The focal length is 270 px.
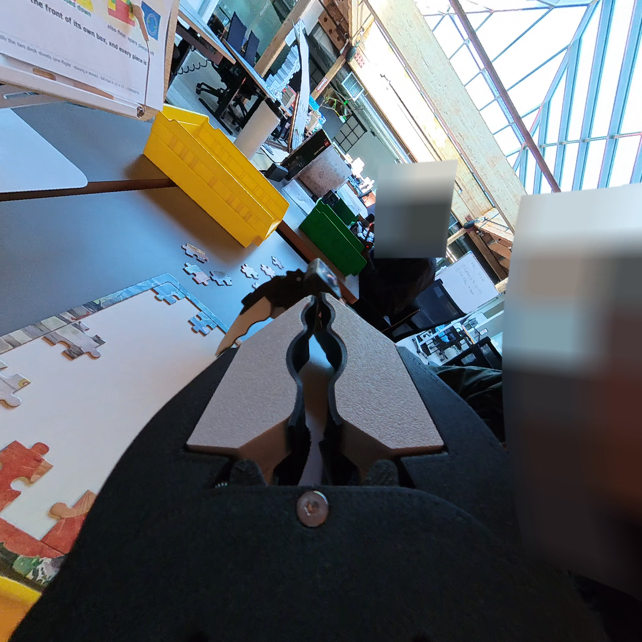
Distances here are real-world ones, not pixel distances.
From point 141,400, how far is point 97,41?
0.357 metres

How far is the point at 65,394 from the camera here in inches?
9.07

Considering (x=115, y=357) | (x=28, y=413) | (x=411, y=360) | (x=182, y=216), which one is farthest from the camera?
(x=182, y=216)

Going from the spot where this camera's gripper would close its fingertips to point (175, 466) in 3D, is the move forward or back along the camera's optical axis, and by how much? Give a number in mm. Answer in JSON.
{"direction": "back", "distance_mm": 92}

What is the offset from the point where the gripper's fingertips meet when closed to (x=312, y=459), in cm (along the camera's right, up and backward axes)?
(-1.2, -21.9, -24.6)

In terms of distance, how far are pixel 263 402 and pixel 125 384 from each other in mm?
268

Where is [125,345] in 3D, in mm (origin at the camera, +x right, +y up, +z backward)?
(-212, -27, -292)

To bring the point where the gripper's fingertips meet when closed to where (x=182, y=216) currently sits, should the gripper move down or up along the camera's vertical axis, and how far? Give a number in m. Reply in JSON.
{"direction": "up", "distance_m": 0.185}

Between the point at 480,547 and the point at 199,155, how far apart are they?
66.0cm

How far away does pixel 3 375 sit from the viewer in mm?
209

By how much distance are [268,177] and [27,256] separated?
3.080 ft

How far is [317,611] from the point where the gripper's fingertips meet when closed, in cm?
12.7

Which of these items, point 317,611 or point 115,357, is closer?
point 317,611

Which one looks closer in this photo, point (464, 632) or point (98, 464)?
point (464, 632)

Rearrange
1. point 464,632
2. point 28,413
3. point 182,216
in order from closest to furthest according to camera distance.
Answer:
point 464,632 → point 28,413 → point 182,216

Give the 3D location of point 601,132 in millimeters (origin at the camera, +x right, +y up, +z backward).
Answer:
(5177, 3481, -4967)

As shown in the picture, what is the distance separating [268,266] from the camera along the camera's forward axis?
65.7 centimetres

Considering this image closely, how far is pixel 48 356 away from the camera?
237 millimetres

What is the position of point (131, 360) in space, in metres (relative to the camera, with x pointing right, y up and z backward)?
(-0.203, -0.042, -0.289)

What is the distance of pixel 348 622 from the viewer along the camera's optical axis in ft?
0.126

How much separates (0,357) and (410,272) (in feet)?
3.930

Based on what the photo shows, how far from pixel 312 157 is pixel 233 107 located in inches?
174.51

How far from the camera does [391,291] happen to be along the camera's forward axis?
1.225 metres

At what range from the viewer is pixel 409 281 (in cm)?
119.9

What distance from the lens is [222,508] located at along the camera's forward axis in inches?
1.98

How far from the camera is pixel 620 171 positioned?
16.021 feet

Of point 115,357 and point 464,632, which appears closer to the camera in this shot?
point 464,632
